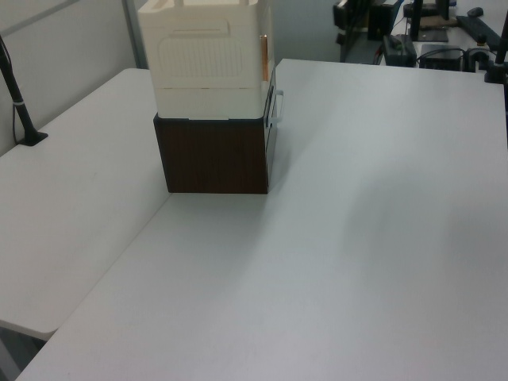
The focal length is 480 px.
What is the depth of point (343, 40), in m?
1.092
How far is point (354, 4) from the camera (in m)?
1.026
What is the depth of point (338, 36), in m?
1.087
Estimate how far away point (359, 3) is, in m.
1.023
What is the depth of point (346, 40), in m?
1.107
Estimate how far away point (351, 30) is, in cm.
108.7
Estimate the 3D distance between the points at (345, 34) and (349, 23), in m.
0.029
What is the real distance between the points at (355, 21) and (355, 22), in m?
0.002
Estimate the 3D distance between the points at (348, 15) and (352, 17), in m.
0.014
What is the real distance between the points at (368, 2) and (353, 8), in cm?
6.7
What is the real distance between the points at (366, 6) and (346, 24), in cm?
7.7
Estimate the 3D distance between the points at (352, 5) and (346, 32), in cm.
6.6
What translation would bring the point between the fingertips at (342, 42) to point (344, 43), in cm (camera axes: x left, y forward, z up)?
-0.1, -1.6, -0.7
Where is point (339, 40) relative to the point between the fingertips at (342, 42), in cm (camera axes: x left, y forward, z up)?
1.0, -1.8, 0.0
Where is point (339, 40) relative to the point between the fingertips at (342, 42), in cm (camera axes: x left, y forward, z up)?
1.1, -1.9, -0.2
